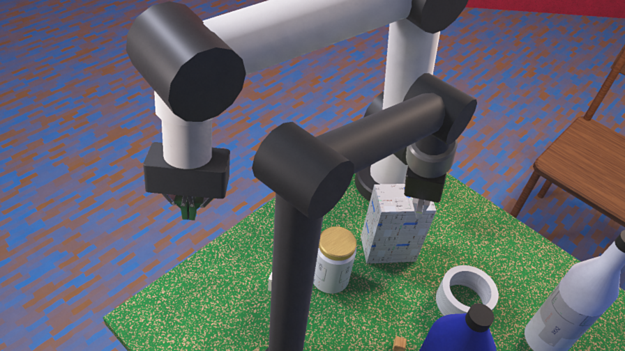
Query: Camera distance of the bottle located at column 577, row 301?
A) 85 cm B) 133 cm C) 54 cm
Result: A)
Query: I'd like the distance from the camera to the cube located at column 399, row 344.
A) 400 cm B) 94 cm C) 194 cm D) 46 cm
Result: B)
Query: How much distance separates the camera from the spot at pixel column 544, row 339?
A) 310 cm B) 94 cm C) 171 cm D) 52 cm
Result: B)
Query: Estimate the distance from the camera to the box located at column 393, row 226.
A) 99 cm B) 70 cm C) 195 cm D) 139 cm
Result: A)
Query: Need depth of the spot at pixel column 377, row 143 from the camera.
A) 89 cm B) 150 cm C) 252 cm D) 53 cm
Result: D)
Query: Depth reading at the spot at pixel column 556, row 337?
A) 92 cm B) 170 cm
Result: A)
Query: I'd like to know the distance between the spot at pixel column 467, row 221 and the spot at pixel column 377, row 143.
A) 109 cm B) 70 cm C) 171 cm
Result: B)
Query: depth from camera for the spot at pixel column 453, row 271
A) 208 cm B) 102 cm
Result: B)
